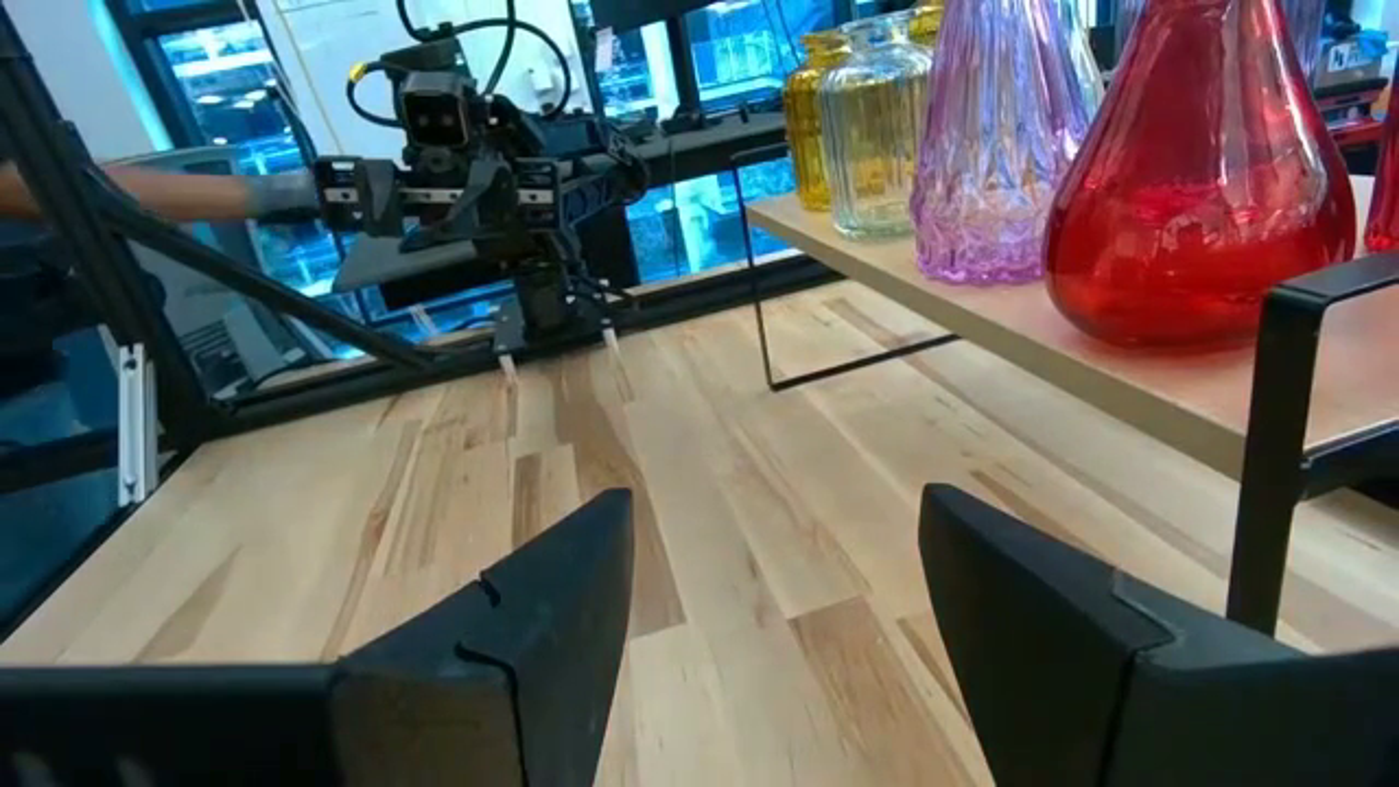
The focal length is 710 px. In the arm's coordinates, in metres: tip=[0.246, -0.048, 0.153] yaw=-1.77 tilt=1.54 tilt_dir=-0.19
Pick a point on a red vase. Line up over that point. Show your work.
Red vase: pixel (1203, 210)
Spot straight below the gripper: below the image
Offset right in the image ~ 0.111 m
Offset up in the image ~ 0.077 m
Image right, in the arm's axes = (cos(yaw), sin(yaw)) = (cos(-1.77), sin(-1.77)) = (-0.198, -0.980)
Image up, in the arm's axes = (-sin(yaw), cos(yaw)) = (0.980, -0.198)
Move = offset right * image right + offset up * image up = 0.111 * (-0.198, -0.980) + 0.077 * (0.980, -0.198) = (0.053, -0.124) m
New position = tip + move = (0.246, -0.048) + (0.053, -0.124) = (0.299, -0.172) m
Distance to move = sqrt(0.053**2 + (-0.124)**2) = 0.135 m
Lined up before the move (within 0.02 m)? 0.135 >= 0.02, so no
